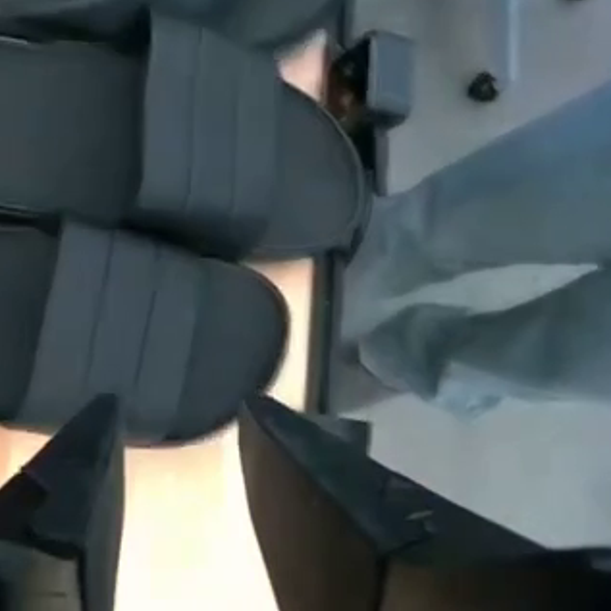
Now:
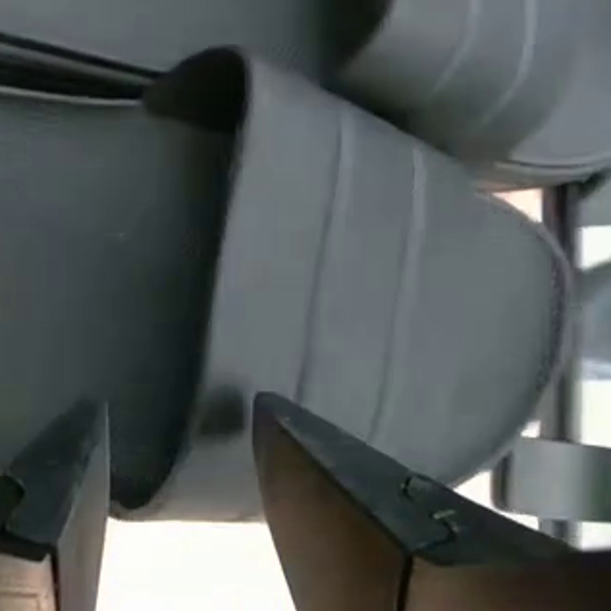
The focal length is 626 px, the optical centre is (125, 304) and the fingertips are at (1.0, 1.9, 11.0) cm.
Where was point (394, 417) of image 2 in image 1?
[152, 384]
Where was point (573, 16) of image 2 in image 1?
[284, 164]
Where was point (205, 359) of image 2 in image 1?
[36, 357]
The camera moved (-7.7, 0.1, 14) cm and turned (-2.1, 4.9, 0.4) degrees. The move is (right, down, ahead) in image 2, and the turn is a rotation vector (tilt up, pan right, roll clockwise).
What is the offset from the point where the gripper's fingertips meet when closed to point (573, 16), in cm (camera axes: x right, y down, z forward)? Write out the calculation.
Same point in image 1: (284, 164)
Lens distortion: small
Without the rotation = (284, 164) rotated by (2.1, -4.9, -0.4) degrees = (228, 141)
Parallax in x = 228 - 573 = -345 px
Pixels from centre = 228 - 125 = 103 px
Depth = (focal length × move right - pixels from centre × move ahead) / parallax = (626 × (-7.7) - 103 × 14) / (-345) = (-4820.2 - 1442) / (-345) = -6262.2 / (-345) = 18.2 cm
Right of the camera ≈ 13.3 cm
Down from the camera ≈ -8.5 cm
From the fingertips = (right, down, depth) - fingertips = (13.3, -8.5, 18.2) - (1.0, 1.9, 11.0) = (12.3, -10.4, 7.2) cm
If I closed now, would that point be between the fingertips? no
